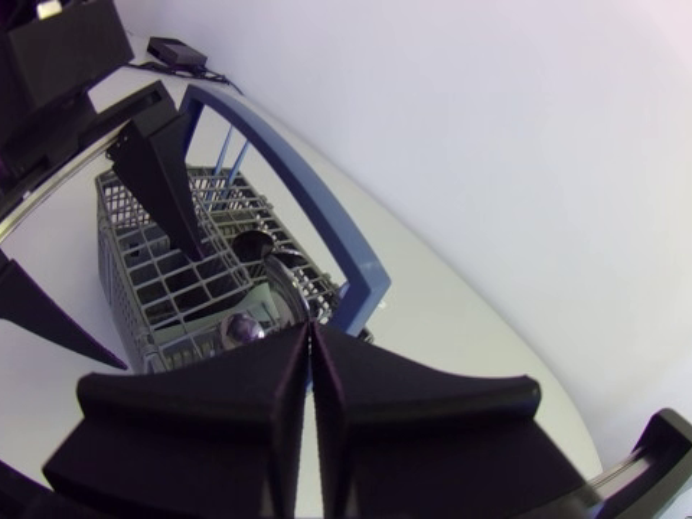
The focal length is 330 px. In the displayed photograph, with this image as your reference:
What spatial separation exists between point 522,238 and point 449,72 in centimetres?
36.6

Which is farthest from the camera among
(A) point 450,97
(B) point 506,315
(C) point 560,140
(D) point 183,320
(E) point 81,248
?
(B) point 506,315

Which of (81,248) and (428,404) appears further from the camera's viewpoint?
(81,248)

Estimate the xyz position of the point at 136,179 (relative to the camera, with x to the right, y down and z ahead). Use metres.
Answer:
(-0.110, -0.042, 0.144)

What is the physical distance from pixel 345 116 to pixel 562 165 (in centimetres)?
49.4

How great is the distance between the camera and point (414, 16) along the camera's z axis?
0.552 meters

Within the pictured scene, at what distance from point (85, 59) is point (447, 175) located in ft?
2.159

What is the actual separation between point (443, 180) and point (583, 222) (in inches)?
12.26

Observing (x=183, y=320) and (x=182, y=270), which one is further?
(x=182, y=270)

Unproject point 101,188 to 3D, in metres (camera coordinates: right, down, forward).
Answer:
(-0.186, -0.053, 0.196)

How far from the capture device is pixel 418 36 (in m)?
0.566

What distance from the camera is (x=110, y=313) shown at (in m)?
0.251

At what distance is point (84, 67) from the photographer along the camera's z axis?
69 millimetres

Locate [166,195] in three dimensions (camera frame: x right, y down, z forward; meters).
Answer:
(-0.090, -0.032, 0.145)

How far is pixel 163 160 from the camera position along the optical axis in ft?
0.443

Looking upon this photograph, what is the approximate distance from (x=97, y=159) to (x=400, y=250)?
1.798ft

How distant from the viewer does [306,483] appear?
0.240 meters

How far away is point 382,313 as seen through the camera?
460mm

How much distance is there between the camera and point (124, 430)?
0.113 feet

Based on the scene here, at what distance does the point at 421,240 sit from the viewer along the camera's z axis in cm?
71.7

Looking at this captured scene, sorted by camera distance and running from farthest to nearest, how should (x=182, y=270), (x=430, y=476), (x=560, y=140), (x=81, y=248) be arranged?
1. (x=560, y=140)
2. (x=81, y=248)
3. (x=182, y=270)
4. (x=430, y=476)

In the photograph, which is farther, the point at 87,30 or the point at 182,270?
the point at 182,270

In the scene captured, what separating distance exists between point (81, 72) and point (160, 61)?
40.03 inches
